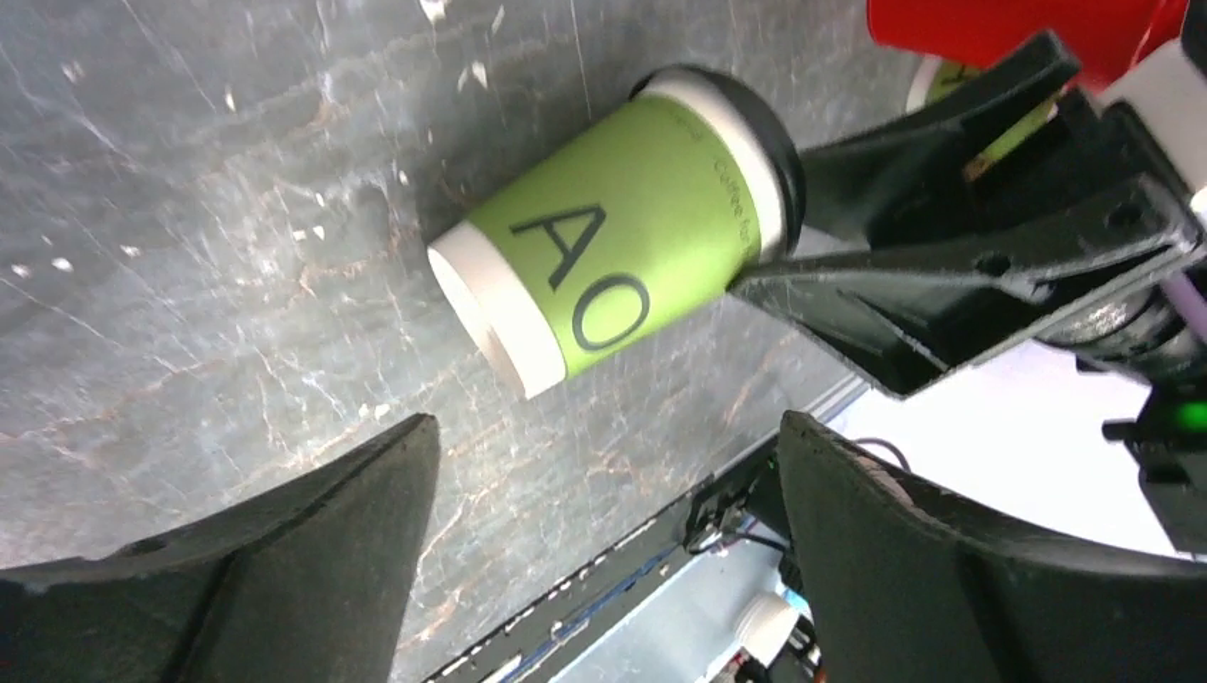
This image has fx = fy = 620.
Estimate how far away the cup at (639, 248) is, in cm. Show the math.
Physical span: about 6.9 cm
Edge pixels: (566, 146), (686, 314)
Span in the image = sqrt((686 - 566)^2 + (314 - 146)^2) = 206 px
Distance from the camera = focal length * physical span / span in the image = 620 * 6.9 / 206 = 20.8 cm
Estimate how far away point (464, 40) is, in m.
0.191
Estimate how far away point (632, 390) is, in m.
0.370
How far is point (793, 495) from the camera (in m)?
0.133
